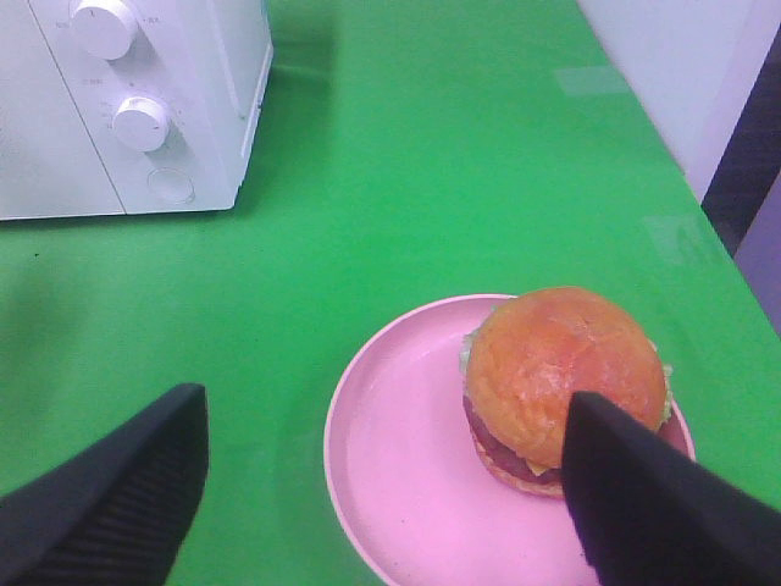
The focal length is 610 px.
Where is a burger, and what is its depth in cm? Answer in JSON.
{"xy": [563, 381], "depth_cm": 29.4}
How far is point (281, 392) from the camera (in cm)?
40.8
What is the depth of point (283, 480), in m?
0.37
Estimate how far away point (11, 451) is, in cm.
39.1
